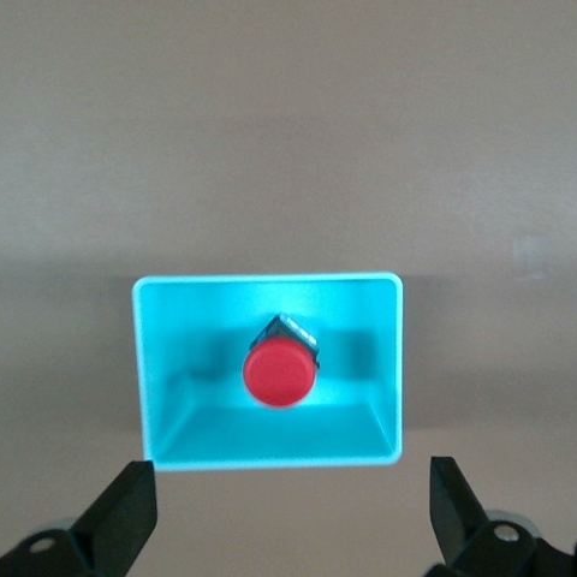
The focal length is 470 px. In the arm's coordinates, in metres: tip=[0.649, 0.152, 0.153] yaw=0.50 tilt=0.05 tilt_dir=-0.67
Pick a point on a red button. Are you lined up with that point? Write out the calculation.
Red button: pixel (279, 367)
Spot straight below the gripper: (302, 390)
Gap right in the picture ≈ -0.011 m
Gap up in the picture ≈ 0.013 m
Picture right, in the arm's axes = (cos(yaw), sin(yaw)) = (cos(0.50), sin(0.50)) = (0.878, 0.479)
Picture up, in the arm's axes = (-sin(yaw), cos(yaw)) = (-0.479, 0.878)
Move = gap right × picture right + gap up × picture up = -0.011 × (0.878, 0.479) + 0.013 × (-0.479, 0.878) = (-0.016, 0.006) m
Target = tip + move = (0.649, 0.152) + (-0.016, 0.006) = (0.633, 0.158) m
Distance to move = √((-0.016)² + 0.006²) = 0.017 m
Lined up (within 0.02 m)? 0.017 < 0.02, so yes
